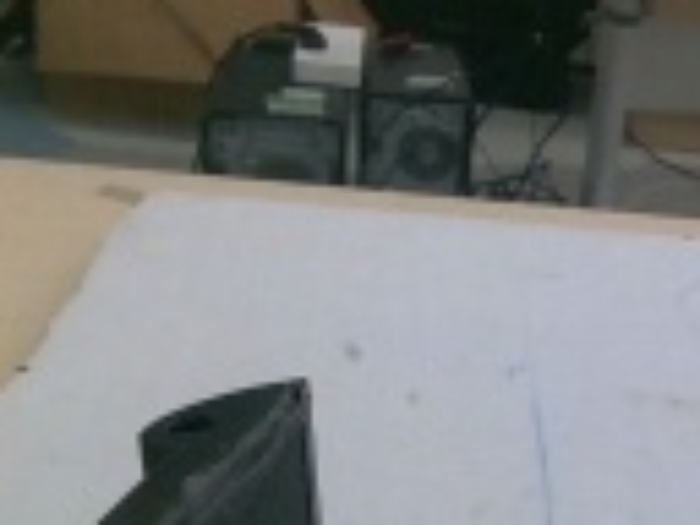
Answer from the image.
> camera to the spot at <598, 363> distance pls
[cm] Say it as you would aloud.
Thirty-three centimetres.
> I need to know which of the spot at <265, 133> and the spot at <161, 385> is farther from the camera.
The spot at <265, 133>.
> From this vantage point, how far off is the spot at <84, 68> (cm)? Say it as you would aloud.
Two hundred forty-nine centimetres.
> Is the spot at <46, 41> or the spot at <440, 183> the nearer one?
The spot at <440, 183>.
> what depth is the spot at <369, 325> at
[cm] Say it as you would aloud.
Thirty-five centimetres.
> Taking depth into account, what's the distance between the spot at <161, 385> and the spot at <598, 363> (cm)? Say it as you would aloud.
Twelve centimetres.
